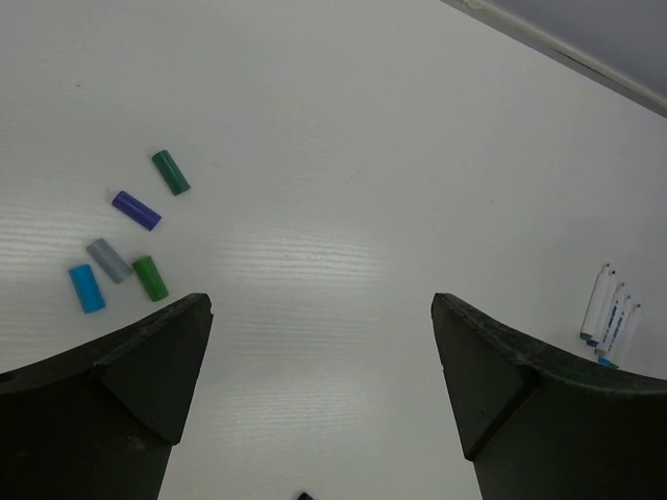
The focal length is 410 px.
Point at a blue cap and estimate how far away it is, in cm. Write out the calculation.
Position in the image: (91, 299)
Edge pixels: (78, 265), (96, 311)
Size in the image = sqrt((96 - 78)^2 + (311 - 265)^2) = 49 px
Physical size ≈ 3.0 cm
Distance from the camera = focal length * physical size / size in the image = 410 * 3.0 / 49 = 25.1 cm
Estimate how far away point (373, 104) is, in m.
0.366
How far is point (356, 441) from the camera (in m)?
0.355
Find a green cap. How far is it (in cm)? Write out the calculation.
Position in the image: (147, 271)
Edge pixels: (140, 259), (160, 299)
Size in the image = sqrt((160 - 140)^2 + (299 - 259)^2) = 45 px
Physical size ≈ 3.0 cm
Distance from the camera = focal length * physical size / size in the image = 410 * 3.0 / 45 = 27.3 cm
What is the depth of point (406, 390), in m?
0.382
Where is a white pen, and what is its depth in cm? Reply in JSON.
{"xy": [606, 275], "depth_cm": 54.1}
